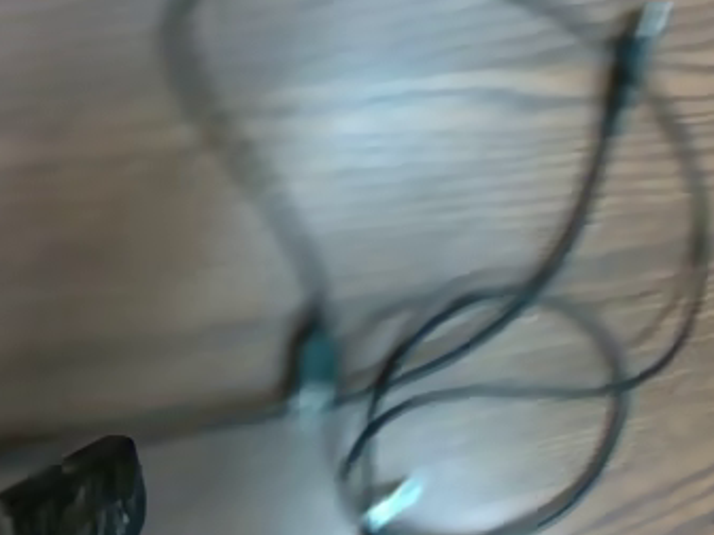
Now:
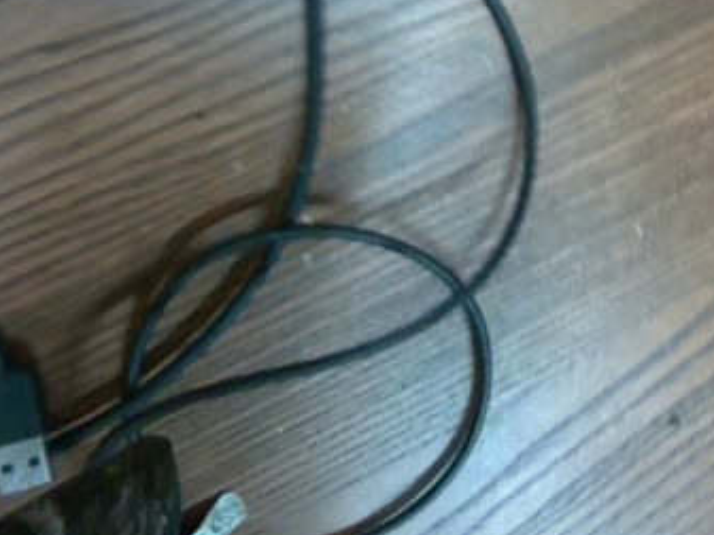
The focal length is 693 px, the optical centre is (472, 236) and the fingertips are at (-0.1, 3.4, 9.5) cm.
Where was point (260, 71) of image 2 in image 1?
[551, 188]
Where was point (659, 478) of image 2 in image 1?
out of view
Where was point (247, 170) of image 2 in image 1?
[519, 249]
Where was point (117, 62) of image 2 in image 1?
[473, 155]
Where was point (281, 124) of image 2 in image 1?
[551, 226]
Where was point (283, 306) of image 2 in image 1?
[506, 350]
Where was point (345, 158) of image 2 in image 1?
[580, 261]
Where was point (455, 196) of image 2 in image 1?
[631, 310]
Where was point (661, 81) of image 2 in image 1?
out of view
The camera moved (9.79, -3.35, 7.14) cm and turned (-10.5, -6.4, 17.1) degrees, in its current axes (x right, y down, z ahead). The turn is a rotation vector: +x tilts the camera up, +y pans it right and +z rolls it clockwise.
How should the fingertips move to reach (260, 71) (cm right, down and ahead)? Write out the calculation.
Match in image 1: (551, 188)
Lens distortion: small
Corrected for the turn = (551, 188) rotated by (10.5, 6.4, -17.1) degrees = (596, 22)
Disparity in x = 596 - 260 = 336 px
Pixels from centre = 596 - 472 = 124 px
Depth = (focal length * move right - pixels from centre * move ahead) / disparity = (693 * 9.79 - 124 * 7.14) / 336 = (6784.47 - 885.36) / 336 = 5899.11 / 336 = 17.6 cm
Right of the camera = (x - centre x) * depth / focal length = (260 - 472) * 17.6 / 693 = -5.4 cm
Down from the camera = (y - centre y) * depth / focal length = (71 - 236) * 17.6 / 693 = -4.2 cm
Offset = (right, down, depth) - fingertips = (-5.4, -4.2, 17.6) - (-0.1, 3.4, 9.5) = (-5.3, -7.6, 8.1) cm
Would the fingertips close on that exact spot? no
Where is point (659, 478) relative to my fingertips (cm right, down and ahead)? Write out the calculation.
Match in image 1: out of view, so can't triangulate
Depth ~ 23.5 cm
Right of the camera = (x - centre x) * depth / focal length = (659 - 472) * 23.5 / 693 = 6.3 cm
Down from the camera = (y - centre y) * depth / focal length = (478 - 236) * 23.5 / 693 = 8.2 cm
Offset = (right, down, depth) - fingertips = (6.3, 8.2, 23.5) - (-0.1, 3.4, 9.5) = (6.4, 4.8, 14.0) cm
Would the fingertips close on that exact spot? no
